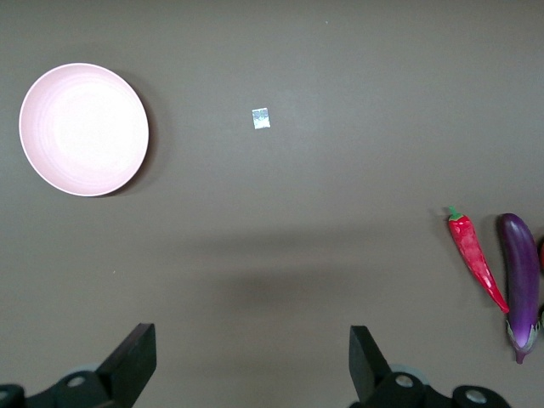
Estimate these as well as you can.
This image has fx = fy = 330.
Operator: How far away from the viewer does the spot at <64, 212> sit? A rough figure will do.
Robot: Depth: 542 mm.
Operator: Checking: how far is the red chili at <476, 268> from my camera right now? A rough figure will do.
Robot: It's roughly 519 mm from the lens.
Operator: Work out how far the pink plate at <83, 130> is from the camera's viewpoint. A rough figure will do.
Robot: The camera is 518 mm from the pink plate at <83, 130>.
Operator: Estimate, in the real 3D scene, the distance from the spot at <103, 265> to the pink plate at <83, 130>. A rough figure will do.
Robot: Close to 223 mm.
Operator: What depth does the camera see the long purple eggplant at <520, 280> at? A rough figure will do.
Robot: Roughly 508 mm from the viewpoint.
Operator: Give me the range from the camera to the spot at <445, 383>. A rough figure will do.
Robot: The camera is 562 mm from the spot at <445, 383>.
Operator: distance from the small pale tag at <261, 118> to the red chili at <476, 268>? A rough figure will do.
Robot: About 414 mm.
